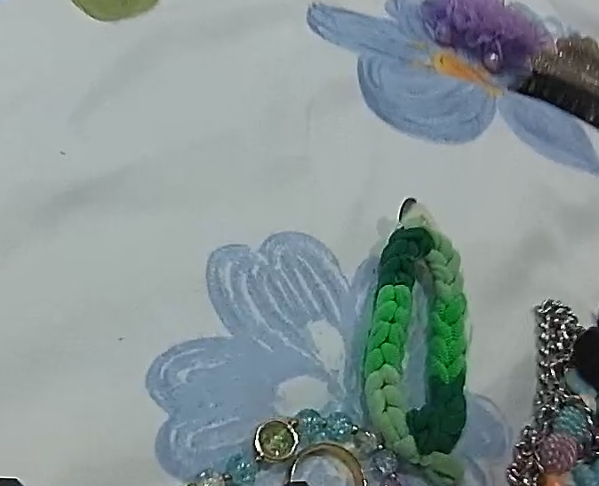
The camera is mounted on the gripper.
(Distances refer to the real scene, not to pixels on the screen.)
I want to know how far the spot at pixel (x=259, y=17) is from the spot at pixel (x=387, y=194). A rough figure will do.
12 centimeters
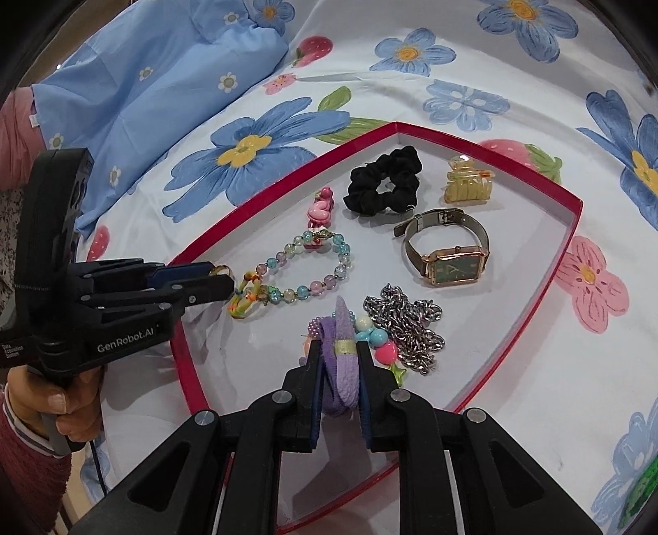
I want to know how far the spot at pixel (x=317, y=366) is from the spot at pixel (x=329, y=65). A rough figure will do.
52 centimeters
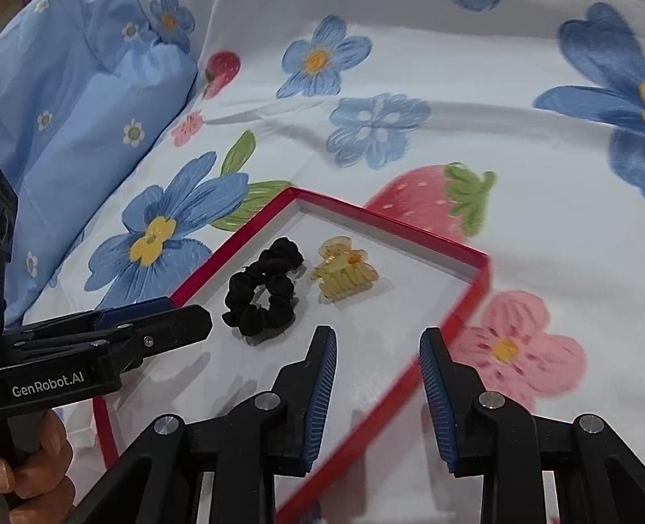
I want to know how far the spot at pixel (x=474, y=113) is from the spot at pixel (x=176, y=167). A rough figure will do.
43 centimeters
